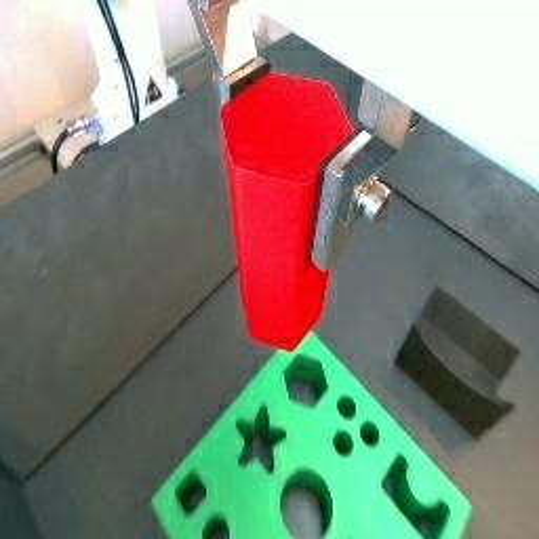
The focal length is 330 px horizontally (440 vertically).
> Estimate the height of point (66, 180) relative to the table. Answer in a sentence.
Point (66, 180) is 16.2 centimetres above the table.
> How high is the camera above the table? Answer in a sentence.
The camera is 41.8 centimetres above the table.
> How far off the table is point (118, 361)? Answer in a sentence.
Point (118, 361) is 2.2 centimetres above the table.
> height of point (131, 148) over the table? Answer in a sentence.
Point (131, 148) is 15.5 centimetres above the table.
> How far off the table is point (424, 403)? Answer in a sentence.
Relative to the table, the height of point (424, 403) is 0.0 centimetres.
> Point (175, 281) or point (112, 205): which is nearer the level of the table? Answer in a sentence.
The one that's lower is point (175, 281).
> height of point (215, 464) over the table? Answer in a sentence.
Measured up from the table, point (215, 464) is at 5.0 centimetres.
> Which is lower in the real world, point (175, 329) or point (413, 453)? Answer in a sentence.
Of point (175, 329) and point (413, 453), point (175, 329) is lower.
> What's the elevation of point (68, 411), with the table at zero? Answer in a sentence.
Relative to the table, the height of point (68, 411) is 2.1 centimetres.
